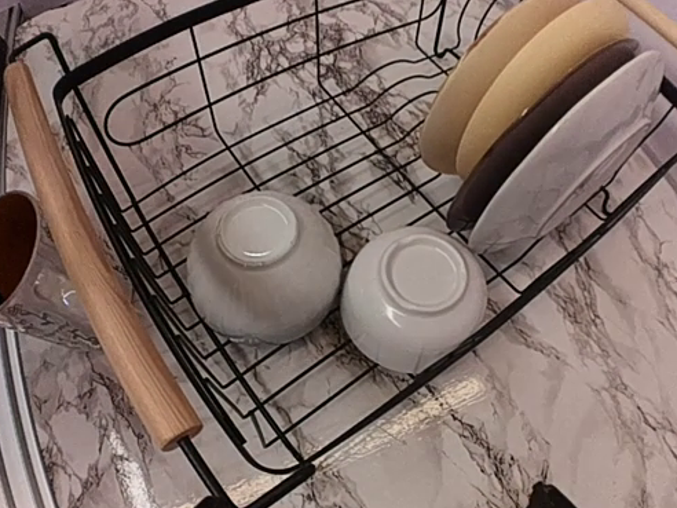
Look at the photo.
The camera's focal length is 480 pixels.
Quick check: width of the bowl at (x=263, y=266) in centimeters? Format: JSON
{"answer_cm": 10.8}
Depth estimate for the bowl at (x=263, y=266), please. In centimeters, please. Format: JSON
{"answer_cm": 29.7}
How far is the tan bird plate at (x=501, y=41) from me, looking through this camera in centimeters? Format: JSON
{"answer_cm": 27.6}
